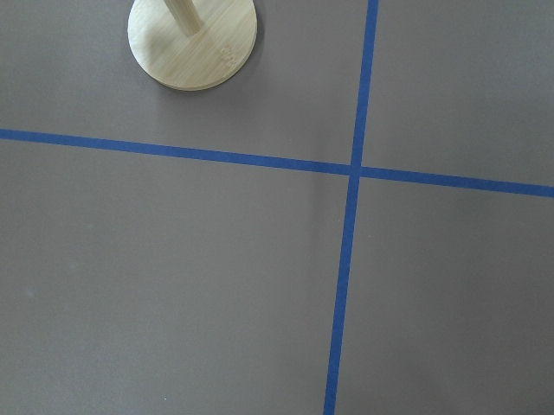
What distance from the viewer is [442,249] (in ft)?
1.21

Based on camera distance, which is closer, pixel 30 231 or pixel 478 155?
pixel 478 155

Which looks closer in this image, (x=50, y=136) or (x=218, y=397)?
(x=218, y=397)

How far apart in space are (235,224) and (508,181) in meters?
0.26

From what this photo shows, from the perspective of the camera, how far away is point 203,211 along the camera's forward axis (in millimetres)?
388

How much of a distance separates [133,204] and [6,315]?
16.7 centimetres

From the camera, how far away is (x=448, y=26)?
0.38m

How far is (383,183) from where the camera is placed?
1.240 ft

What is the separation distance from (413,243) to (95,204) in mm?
308

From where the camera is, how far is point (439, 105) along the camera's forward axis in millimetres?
379

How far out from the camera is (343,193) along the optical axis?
0.38 meters

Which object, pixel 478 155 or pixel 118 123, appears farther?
pixel 118 123

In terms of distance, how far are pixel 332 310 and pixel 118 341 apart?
0.678 feet

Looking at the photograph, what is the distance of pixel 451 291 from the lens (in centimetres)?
36.6

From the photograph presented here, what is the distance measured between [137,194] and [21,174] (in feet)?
0.41

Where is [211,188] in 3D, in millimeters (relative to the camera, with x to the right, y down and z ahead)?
(-64, -20, 389)

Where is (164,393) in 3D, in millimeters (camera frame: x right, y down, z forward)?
(-106, 173, 378)

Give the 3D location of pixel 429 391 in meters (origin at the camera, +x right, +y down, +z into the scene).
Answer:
(0.137, 0.163, 0.361)

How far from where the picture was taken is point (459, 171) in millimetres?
374

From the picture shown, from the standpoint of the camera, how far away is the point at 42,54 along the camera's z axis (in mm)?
413

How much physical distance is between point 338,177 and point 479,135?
13.6 centimetres
